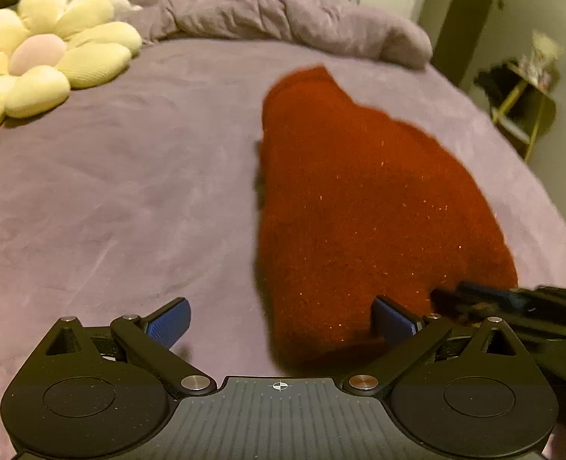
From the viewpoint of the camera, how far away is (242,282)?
0.216m

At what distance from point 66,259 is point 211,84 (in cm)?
40.0

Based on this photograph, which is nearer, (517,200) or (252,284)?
(252,284)

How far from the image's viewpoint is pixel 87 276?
0.632ft

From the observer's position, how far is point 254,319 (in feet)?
0.649

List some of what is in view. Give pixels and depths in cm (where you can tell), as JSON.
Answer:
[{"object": "yellow flower-shaped cushion", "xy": [39, 59]}, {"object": "red knit garment", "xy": [354, 208], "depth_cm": 17.9}, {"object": "purple bed", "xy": [107, 189], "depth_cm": 26.0}, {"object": "small side table", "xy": [522, 105]}]

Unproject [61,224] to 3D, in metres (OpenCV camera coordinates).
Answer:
(-0.218, -0.006, 0.219)

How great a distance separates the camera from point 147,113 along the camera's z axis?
14.60 inches

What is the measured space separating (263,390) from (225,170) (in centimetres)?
27.1

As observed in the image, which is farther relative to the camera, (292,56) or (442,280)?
(292,56)

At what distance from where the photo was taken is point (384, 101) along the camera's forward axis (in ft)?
1.702

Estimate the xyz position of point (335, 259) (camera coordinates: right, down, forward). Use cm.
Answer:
(3.0, 1.7, 16.2)

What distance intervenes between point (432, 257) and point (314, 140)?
12.6cm

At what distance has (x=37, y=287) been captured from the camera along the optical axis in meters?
0.172

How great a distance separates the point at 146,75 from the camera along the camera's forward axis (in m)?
0.472

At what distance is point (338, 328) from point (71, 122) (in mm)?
474

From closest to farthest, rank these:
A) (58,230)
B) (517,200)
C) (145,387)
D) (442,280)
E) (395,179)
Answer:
(145,387) → (442,280) → (395,179) → (58,230) → (517,200)

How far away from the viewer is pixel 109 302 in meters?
0.183
